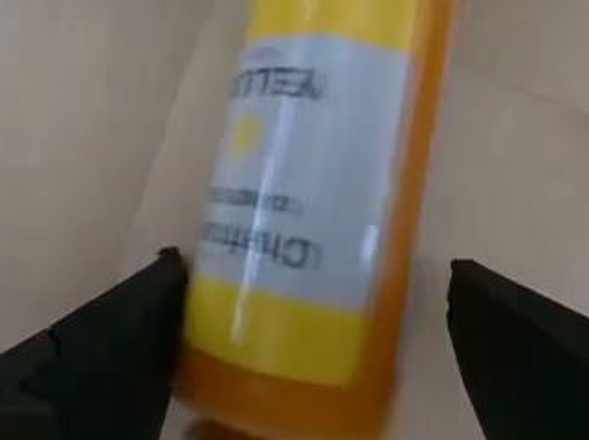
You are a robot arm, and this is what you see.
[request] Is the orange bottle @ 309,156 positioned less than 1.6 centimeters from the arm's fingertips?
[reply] no
